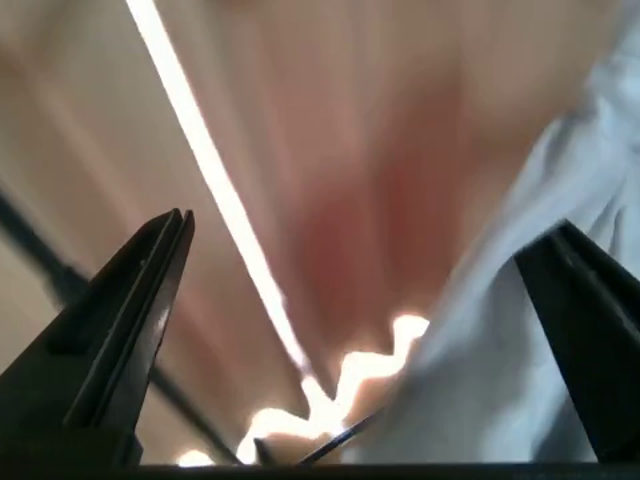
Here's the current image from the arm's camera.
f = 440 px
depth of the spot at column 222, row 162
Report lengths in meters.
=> The spot at column 222, row 162 sits about 0.502 m away.
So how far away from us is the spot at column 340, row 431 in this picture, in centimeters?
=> Looks like 101.5 cm.
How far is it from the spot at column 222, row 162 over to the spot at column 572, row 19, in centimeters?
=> Around 53.1 cm.
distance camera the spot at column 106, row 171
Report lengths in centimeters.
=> It's about 45.8 cm away.
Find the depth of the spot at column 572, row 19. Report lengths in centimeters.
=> It's 60.6 cm away.
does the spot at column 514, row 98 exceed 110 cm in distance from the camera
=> No
